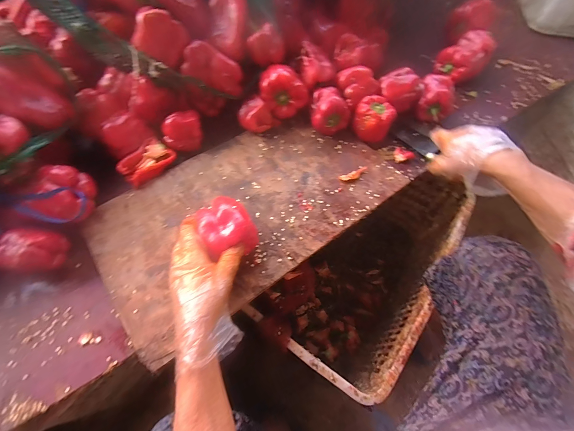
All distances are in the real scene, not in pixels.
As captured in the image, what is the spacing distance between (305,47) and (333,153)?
8.81 inches

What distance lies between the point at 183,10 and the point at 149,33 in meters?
0.077

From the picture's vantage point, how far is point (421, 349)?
2.099ft

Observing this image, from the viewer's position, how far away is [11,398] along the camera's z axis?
0.351 meters

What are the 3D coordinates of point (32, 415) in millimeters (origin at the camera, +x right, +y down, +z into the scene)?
(-325, 255, 346)

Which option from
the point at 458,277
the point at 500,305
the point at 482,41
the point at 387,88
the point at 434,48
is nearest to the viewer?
the point at 500,305

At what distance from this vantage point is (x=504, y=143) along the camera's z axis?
0.404 metres

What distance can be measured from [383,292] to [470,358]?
1.362ft

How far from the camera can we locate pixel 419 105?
59.1cm

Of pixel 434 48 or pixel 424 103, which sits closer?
pixel 424 103

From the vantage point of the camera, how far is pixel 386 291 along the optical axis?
764 millimetres

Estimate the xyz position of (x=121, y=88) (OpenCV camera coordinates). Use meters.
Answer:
(-0.338, -0.261, 0.555)

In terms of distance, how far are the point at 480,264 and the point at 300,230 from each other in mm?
268

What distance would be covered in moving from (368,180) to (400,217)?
36.7 cm

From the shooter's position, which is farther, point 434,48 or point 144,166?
point 434,48

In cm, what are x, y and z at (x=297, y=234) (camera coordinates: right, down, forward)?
(1.8, 3.3, 46.8)

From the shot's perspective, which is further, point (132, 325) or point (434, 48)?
point (434, 48)

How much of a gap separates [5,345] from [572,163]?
1328 mm

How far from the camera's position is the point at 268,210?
1.596ft

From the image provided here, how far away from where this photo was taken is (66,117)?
45.4 cm

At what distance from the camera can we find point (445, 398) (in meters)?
0.350

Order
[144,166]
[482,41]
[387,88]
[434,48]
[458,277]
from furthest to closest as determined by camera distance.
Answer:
[434,48] → [482,41] → [387,88] → [144,166] → [458,277]

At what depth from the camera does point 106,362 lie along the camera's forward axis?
1.234 feet
